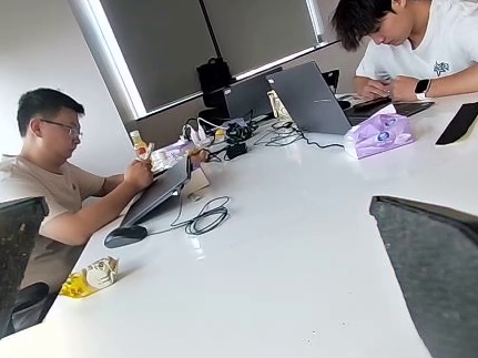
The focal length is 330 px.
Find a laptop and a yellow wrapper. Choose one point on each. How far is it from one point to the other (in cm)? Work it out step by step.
Laptop: pixel (171, 182), depth ≈ 90.0 cm
Yellow wrapper: pixel (100, 274), depth ≈ 57.8 cm
Difference in the image plane ≈ 18.5 cm
Depth difference = 90.0 - 57.8 = 32.2 cm
Distance = sqrt(difference in the image plane^2 + depth difference^2) = sqrt(18.5^2 + 32.2^2) = 37.1 cm
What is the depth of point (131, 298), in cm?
53.0
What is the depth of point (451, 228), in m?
0.062
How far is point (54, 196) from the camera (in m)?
1.035
